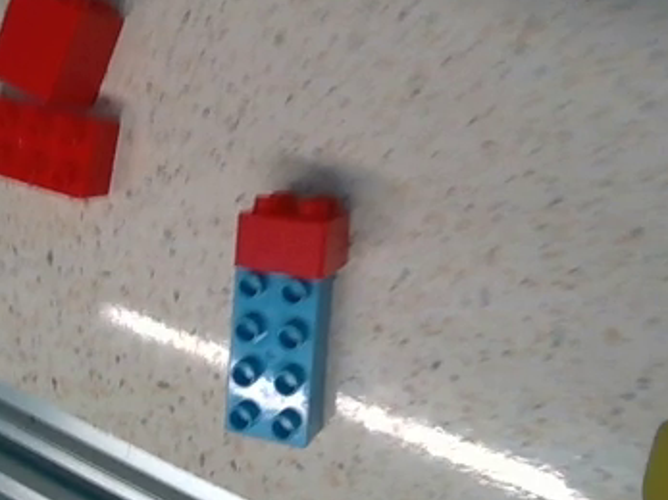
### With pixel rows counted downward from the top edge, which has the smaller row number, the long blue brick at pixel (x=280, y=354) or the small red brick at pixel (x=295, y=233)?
the small red brick

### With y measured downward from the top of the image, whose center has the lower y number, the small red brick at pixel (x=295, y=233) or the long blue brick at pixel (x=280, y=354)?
the small red brick

